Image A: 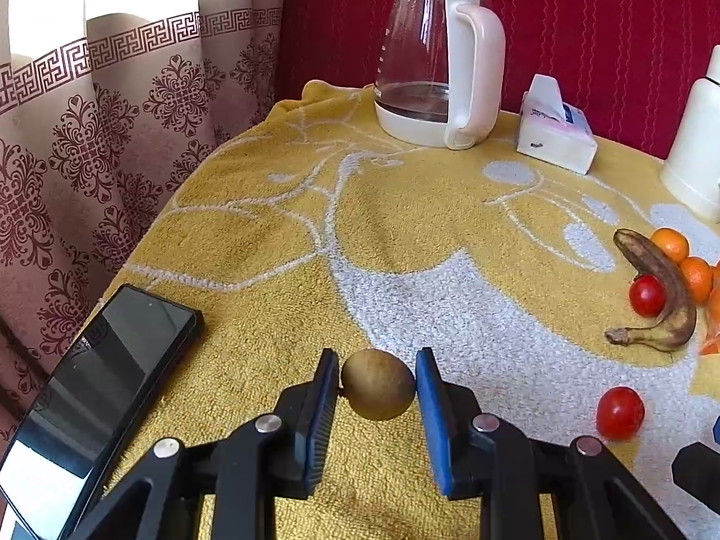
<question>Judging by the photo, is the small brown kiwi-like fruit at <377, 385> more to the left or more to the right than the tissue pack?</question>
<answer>Left</answer>
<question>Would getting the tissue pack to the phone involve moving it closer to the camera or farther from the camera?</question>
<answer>Closer</answer>
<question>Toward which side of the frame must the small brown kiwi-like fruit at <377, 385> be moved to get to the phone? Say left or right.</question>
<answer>Left</answer>
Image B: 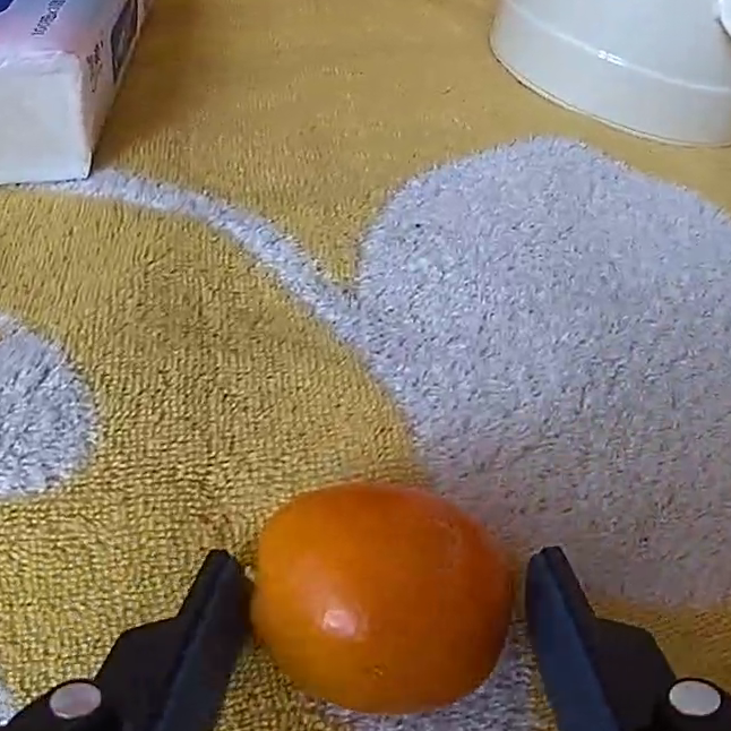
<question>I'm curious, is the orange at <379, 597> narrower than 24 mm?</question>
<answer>No</answer>
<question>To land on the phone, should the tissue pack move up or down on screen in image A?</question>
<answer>Down</answer>
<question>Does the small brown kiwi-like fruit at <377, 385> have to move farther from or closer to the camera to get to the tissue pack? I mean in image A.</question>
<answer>Farther</answer>
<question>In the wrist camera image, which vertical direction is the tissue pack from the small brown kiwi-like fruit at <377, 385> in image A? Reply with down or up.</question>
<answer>Up</answer>
